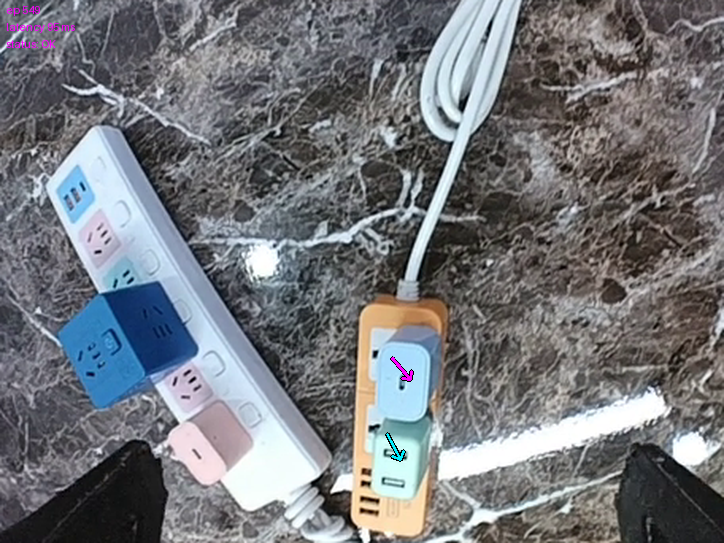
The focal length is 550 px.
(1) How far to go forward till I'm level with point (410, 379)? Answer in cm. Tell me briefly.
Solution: Approximately 14.2 cm.
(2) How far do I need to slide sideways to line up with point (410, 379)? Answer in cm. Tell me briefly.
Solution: 0.9 cm right.
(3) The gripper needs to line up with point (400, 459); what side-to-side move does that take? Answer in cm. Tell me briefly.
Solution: That's 0.4 cm right.
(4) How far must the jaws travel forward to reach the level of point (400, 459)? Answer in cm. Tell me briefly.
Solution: 12.1 cm or so.
